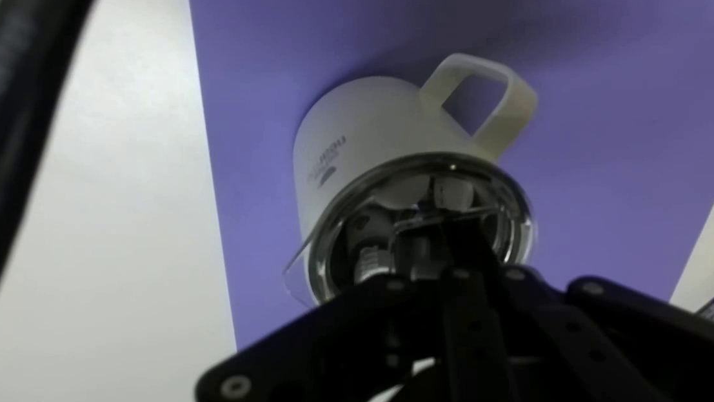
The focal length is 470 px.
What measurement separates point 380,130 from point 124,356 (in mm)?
228

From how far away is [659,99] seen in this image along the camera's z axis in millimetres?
270

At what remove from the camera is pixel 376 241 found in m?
0.184

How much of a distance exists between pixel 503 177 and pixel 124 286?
21.8 centimetres

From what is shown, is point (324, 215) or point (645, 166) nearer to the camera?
point (324, 215)

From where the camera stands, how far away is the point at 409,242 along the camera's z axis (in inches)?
6.85

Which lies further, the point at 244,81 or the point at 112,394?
the point at 112,394

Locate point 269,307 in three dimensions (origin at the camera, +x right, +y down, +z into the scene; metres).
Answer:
(-0.053, 0.066, 0.294)

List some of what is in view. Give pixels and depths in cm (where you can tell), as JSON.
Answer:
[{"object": "black cable", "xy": [13, 95]}, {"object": "mug", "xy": [374, 124], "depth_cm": 17.7}]

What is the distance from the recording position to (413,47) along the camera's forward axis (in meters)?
0.230

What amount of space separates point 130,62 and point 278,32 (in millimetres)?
66

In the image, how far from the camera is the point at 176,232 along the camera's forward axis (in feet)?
0.847

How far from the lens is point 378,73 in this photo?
0.233 metres

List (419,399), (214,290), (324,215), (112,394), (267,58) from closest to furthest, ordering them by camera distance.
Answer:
1. (419,399)
2. (324,215)
3. (267,58)
4. (214,290)
5. (112,394)

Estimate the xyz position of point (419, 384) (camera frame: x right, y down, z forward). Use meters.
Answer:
(0.012, 0.035, 0.089)

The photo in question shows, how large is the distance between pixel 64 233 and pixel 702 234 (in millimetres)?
409

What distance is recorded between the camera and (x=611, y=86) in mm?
261

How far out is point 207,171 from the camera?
24.4 cm
